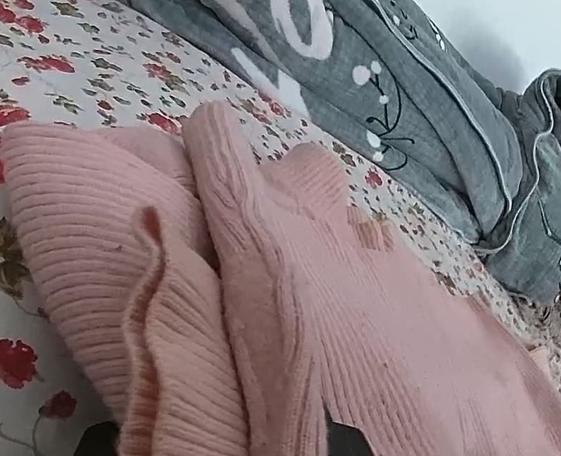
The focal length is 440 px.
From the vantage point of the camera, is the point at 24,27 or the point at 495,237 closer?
the point at 24,27

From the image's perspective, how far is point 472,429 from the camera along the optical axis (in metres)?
0.191

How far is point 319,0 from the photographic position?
15.33 inches

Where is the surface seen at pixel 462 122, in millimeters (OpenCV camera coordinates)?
(225, -132, 499)

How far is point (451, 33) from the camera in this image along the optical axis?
0.790 metres

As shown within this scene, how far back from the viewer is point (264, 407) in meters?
0.082

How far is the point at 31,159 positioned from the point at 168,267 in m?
0.052

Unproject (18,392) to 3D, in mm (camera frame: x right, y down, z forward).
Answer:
(-62, 38, 85)

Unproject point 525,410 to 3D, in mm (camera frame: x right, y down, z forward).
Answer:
(178, 121, 257)

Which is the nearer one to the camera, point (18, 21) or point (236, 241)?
point (236, 241)

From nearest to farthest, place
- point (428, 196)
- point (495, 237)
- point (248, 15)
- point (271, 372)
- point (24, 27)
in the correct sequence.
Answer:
point (271, 372)
point (24, 27)
point (248, 15)
point (428, 196)
point (495, 237)

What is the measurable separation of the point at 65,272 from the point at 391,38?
0.444 m

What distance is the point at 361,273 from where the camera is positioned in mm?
223

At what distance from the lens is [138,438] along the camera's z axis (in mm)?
69

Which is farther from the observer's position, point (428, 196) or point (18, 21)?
point (428, 196)

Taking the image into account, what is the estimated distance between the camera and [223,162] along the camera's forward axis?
0.133 m

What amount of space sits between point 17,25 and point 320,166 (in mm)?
209

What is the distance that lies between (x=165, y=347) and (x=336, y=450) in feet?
0.138

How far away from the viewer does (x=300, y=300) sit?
10.0cm

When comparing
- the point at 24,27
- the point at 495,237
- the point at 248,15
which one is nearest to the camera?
the point at 24,27

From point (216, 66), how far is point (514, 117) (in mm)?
580

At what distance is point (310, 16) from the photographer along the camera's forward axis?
38.4 cm

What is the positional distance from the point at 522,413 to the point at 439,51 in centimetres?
45.8
